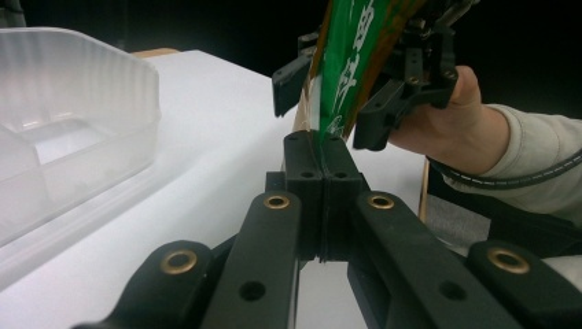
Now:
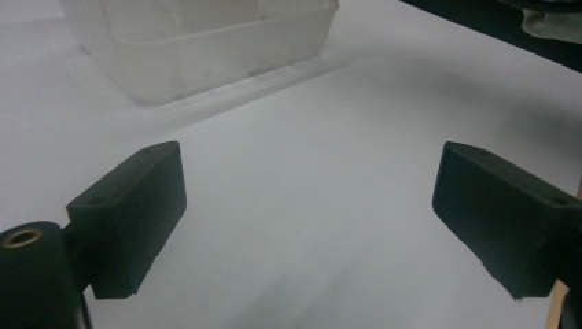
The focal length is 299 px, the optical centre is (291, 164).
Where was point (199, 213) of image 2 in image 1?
out of view
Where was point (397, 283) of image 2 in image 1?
out of view
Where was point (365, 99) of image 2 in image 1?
[202, 217]
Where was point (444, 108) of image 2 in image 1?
hidden
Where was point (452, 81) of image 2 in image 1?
hidden
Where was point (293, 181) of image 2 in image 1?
out of view
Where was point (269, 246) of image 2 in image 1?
out of view
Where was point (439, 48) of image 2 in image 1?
[291, 125]
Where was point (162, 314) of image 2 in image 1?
out of view
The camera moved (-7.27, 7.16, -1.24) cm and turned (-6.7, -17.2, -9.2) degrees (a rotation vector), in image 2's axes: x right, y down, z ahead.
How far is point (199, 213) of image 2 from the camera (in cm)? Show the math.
Match in image 1: out of view, so can't triangulate
Estimated depth ≈ 16.3 cm
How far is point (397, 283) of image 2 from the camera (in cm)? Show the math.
Match in image 1: out of view, so can't triangulate
Estimated depth ≈ 15.4 cm
